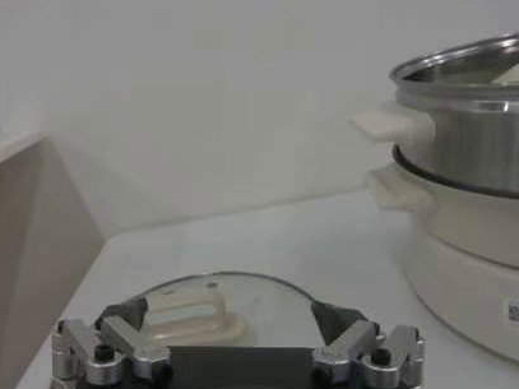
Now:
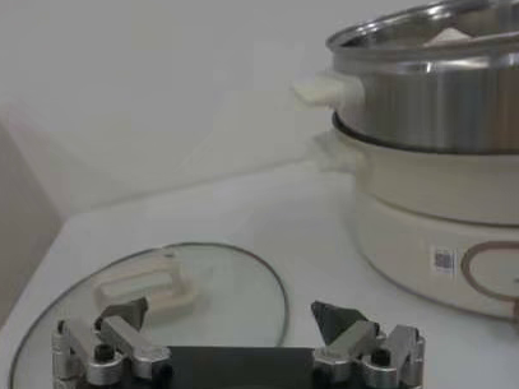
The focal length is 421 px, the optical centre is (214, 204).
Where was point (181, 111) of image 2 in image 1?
[229, 136]
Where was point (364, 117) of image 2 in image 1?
[432, 156]
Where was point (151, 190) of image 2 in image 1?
[193, 214]
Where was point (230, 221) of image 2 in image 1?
[275, 251]
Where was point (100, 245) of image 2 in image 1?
[141, 268]
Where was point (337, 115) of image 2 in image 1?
[398, 149]
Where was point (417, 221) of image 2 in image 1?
[489, 269]
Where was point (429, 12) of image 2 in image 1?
[502, 44]
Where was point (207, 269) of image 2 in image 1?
[251, 302]
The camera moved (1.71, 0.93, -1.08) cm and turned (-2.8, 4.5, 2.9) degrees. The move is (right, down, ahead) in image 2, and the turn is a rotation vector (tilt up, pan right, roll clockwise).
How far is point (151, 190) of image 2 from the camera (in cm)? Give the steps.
Match in image 1: (193, 214)
Lens distortion: small
Without the rotation = (193, 214) rotated by (2.8, -4.5, -2.9) degrees = (160, 195)
Shift in x = 160 − 151 = 9 px, too small to triangulate
Estimated depth ≈ 73.3 cm
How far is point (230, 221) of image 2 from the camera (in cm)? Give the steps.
Match in image 1: (275, 251)
Lens distortion: small
Without the rotation = (275, 251) rotated by (2.8, -4.5, -2.9) degrees = (243, 228)
Shift in x = 243 − 230 = 13 px
Pixels from centre = 243 − 214 = 29 px
Depth = (focal length × move right − pixels from centre × move ahead) ÷ shift = (421 × 1.71 − 29 × (-1.08)) ÷ 13 = (719.91 − (-31.32)) ÷ 13 = 751.23 ÷ 13 = 57.8 cm
